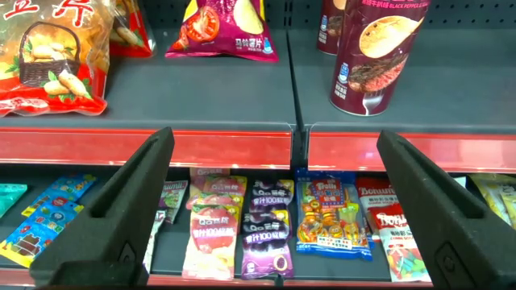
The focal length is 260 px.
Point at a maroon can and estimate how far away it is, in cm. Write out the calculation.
Location: (382, 21)
Edges: (339, 47), (406, 60)
Apparent size = √((406 − 339)² + (60 − 47)²) = 68 px
Actual size ≈ 6.4 cm
Depth = focal length × actual size ÷ apparent size = 260 × 6.4 ÷ 68 = 24.5 cm
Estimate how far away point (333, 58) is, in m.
0.373
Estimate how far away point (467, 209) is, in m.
0.080
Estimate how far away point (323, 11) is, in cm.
36.9
